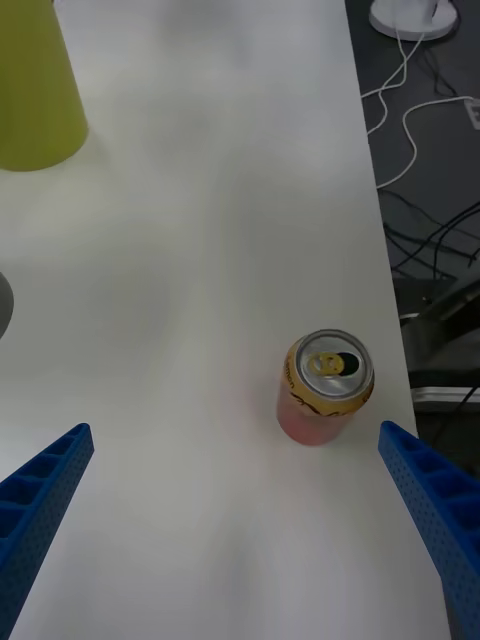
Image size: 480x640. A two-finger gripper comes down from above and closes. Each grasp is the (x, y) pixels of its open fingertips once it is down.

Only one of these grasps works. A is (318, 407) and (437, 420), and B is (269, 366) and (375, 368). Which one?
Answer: B

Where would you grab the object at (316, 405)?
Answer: [[271, 357], [379, 409]]

